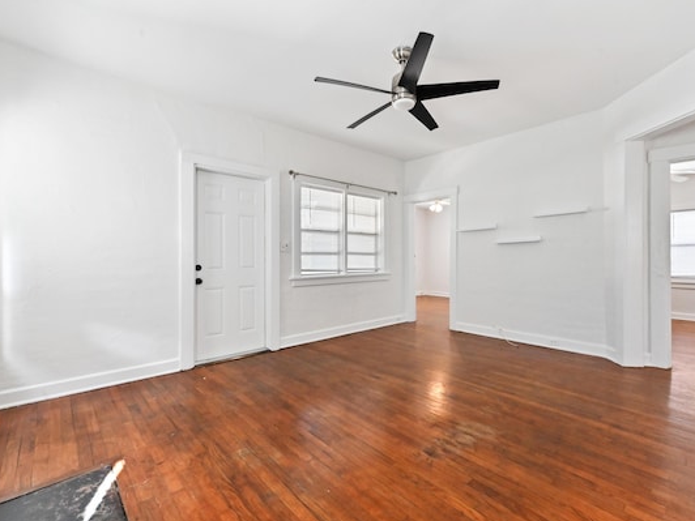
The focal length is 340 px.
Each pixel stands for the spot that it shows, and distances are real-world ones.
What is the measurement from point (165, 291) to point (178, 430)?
1.62 m

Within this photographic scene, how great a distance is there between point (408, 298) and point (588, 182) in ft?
10.6

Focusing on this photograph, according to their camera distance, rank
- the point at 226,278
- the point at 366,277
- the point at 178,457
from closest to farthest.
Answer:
the point at 178,457
the point at 226,278
the point at 366,277

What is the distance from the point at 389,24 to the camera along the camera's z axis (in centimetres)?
244

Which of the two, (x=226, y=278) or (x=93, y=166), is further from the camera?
(x=226, y=278)

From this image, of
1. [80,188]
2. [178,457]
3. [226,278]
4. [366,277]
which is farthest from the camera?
[366,277]

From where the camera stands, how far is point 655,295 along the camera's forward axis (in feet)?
11.1

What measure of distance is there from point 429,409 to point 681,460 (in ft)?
4.92

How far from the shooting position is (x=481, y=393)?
9.30 ft

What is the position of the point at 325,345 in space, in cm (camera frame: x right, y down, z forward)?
(-27, 114, 456)

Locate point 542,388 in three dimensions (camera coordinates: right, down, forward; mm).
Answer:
(1752, 1147, 2902)

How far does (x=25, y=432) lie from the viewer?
2479 mm

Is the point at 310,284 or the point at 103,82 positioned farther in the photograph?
the point at 310,284

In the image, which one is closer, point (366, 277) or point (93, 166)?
point (93, 166)

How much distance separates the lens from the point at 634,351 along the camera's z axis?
133 inches

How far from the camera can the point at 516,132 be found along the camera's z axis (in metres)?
4.49

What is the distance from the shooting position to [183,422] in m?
2.52

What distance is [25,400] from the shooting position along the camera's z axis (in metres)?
2.94

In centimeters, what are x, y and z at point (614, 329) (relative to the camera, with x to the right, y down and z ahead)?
(299, 78, 357)

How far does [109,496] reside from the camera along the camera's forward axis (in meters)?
1.78

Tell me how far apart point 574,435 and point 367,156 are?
4.53 m

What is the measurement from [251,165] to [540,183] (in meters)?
3.66

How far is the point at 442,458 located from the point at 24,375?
131 inches
